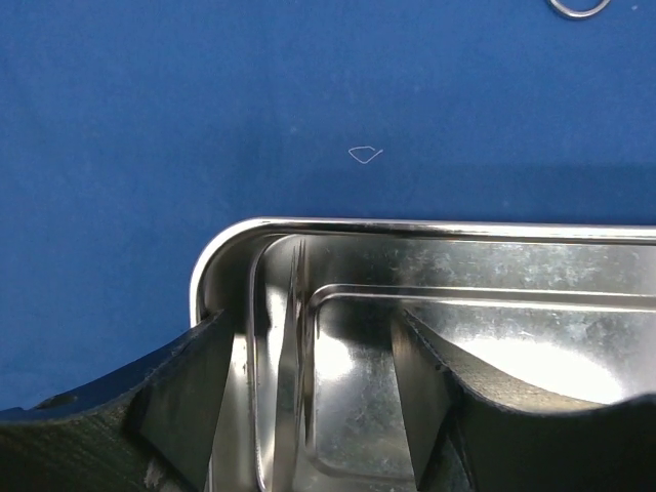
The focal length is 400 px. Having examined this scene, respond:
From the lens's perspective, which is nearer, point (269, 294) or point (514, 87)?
point (514, 87)

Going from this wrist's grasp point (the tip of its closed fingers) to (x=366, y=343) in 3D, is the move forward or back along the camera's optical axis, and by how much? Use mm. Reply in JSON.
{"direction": "forward", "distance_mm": 30}

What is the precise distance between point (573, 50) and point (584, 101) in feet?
0.064

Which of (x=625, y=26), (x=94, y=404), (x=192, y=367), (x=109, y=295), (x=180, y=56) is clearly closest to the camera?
(x=94, y=404)

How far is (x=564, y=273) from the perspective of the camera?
0.532 feet

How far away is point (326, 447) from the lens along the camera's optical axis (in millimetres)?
188

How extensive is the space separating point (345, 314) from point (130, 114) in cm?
13.2

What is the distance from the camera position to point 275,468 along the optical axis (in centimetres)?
19.3

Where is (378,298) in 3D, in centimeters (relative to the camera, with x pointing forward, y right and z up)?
(17.5, 1.9, -2.2)

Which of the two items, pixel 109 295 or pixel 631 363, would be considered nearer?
pixel 631 363

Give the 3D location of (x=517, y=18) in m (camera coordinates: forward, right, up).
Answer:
(0.151, 0.070, 0.088)

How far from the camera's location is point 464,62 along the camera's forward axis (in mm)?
156

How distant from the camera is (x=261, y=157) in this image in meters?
0.172

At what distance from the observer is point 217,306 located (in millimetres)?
153

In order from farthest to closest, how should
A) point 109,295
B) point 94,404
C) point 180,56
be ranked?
point 109,295 > point 180,56 > point 94,404

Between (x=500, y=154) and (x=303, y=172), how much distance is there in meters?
0.080

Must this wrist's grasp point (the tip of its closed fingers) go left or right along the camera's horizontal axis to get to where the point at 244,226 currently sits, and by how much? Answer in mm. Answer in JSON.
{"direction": "left", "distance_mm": 22}

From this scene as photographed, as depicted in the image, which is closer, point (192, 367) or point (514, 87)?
point (192, 367)

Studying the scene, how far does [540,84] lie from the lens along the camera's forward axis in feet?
0.503

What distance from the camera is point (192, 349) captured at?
0.343 feet

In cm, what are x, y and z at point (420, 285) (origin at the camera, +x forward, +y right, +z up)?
(17.1, 3.7, -1.5)

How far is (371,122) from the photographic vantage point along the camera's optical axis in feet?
0.537

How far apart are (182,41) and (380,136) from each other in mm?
95

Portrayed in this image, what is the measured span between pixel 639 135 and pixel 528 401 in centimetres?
13.7

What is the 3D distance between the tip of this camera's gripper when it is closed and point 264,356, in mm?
51

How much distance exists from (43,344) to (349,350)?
6.18 inches

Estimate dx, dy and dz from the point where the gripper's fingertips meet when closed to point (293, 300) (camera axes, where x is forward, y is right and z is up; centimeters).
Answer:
(3.1, -1.0, 0.1)
